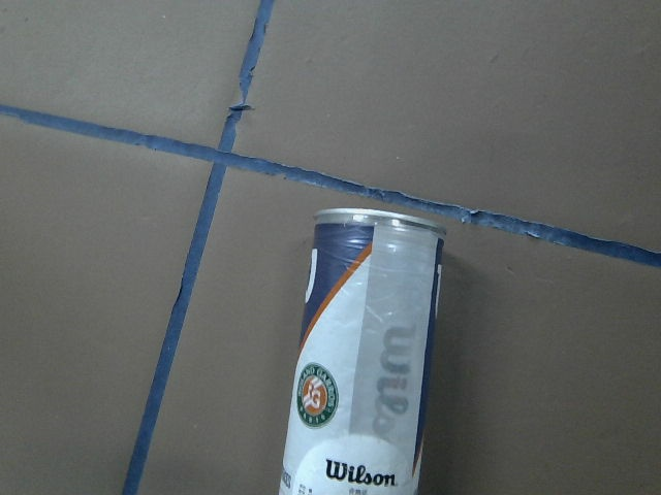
The point at (298, 204) has a depth from the camera of 32.6 centimetres.
The picture puts the point at (405, 470) at a depth of 24.1 centimetres.
The point at (410, 119) appears at a camera distance of 32.2 centimetres.
Seen from the camera, the point at (375, 84) lies further off than the point at (344, 417) by about 9.2 centimetres.
